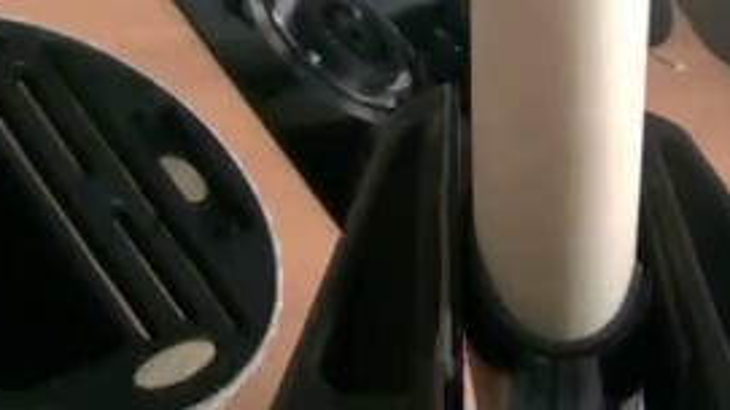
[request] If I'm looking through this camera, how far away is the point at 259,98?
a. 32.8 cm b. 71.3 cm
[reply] b. 71.3 cm
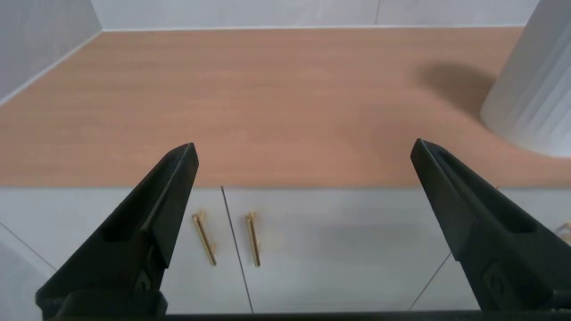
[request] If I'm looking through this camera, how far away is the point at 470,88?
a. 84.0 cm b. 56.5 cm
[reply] b. 56.5 cm
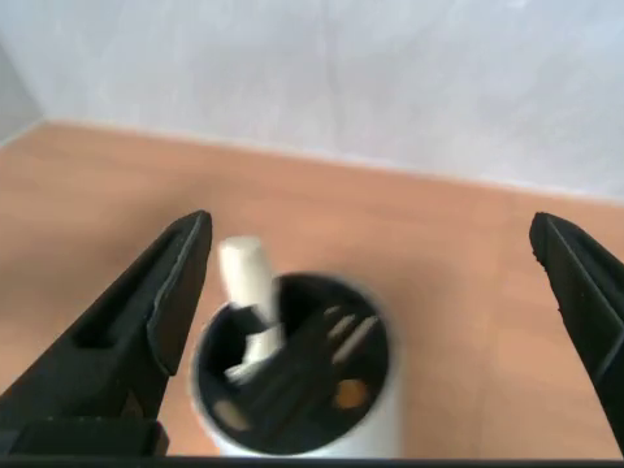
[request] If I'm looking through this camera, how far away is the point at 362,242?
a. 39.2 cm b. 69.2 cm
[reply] b. 69.2 cm
